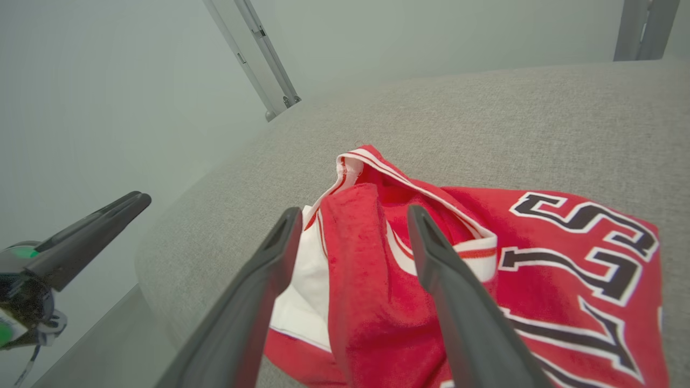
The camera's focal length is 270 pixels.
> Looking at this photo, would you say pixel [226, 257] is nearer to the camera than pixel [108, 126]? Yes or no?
Yes.
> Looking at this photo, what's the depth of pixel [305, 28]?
Pixel [305, 28] sits about 33.9 inches away.
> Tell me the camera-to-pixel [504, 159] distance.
About 8.6 inches.
